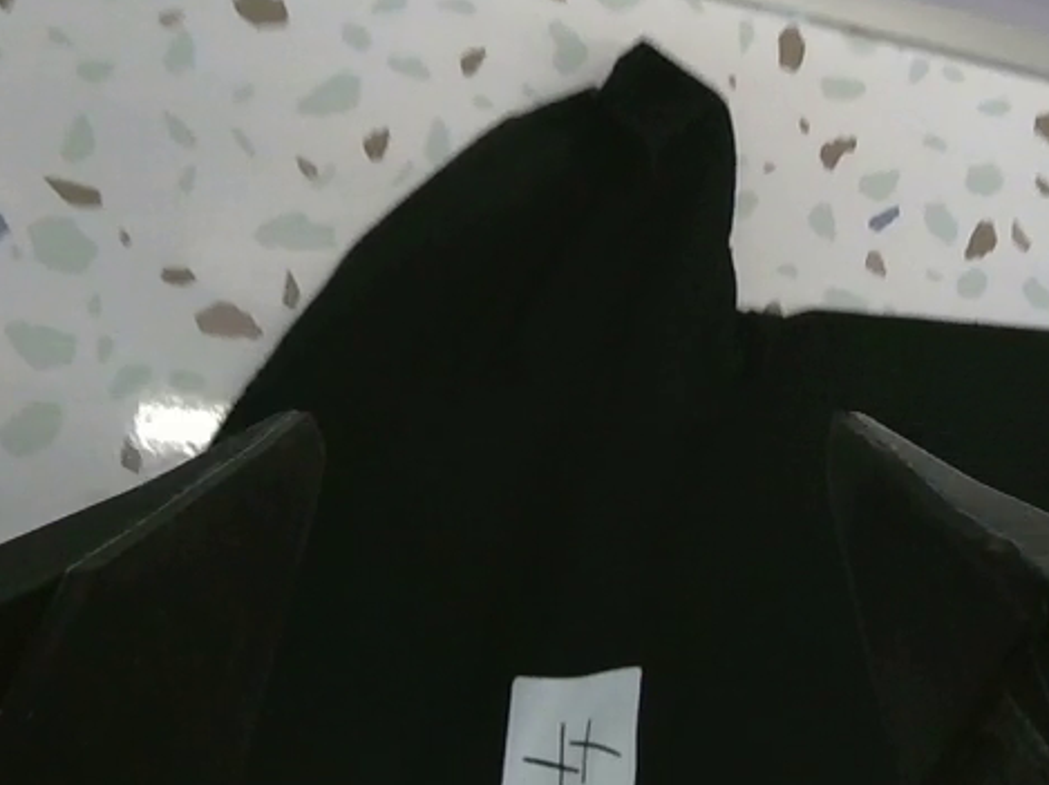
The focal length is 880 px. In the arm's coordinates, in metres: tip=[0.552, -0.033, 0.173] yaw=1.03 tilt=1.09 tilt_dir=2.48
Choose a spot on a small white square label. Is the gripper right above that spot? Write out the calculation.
Small white square label: at (571, 761)
Where the gripper would land: (485, 462)
Offset right in the picture ≈ 0.032 m
Offset up in the picture ≈ -0.096 m
Picture right, in the arm's axes = (cos(yaw), sin(yaw)) = (cos(1.03), sin(1.03)) = (0.515, 0.857)
Picture up, in the arm's axes = (-sin(yaw), cos(yaw)) = (-0.857, 0.515)
Move = offset right × picture right + offset up × picture up = 0.032 × (0.515, 0.857) + (-0.096) × (-0.857, 0.515) = (0.099, -0.022) m
Target = tip + move = (0.552, -0.033) + (0.099, -0.022) = (0.651, -0.055) m
Length of the move = √(0.099² + (-0.022)²) = 0.101 m
Lined up (within 0.02 m)? 0.101 ≥ 0.02, so no
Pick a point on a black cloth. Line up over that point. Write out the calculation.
Black cloth: at (575, 486)
Where the gripper would land: (485, 462)
Offset right in the picture ≈ 0.032 m
Offset up in the picture ≈ -0.008 m
Picture right, in the arm's axes = (cos(yaw), sin(yaw)) = (cos(1.03), sin(1.03)) = (0.515, 0.857)
Picture up, in the arm's axes = (-sin(yaw), cos(yaw)) = (-0.857, 0.515)
Move = offset right × picture right + offset up × picture up = 0.032 × (0.515, 0.857) + (-0.008) × (-0.857, 0.515) = (0.023, 0.023) m
Target = tip + move = (0.552, -0.033) + (0.023, 0.023) = (0.575, -0.010) m
Length of the move = √(0.023² + 0.023²) = 0.033 m
Lined up to begin with (within 0.02 m)? 0.033 ≥ 0.02, so no
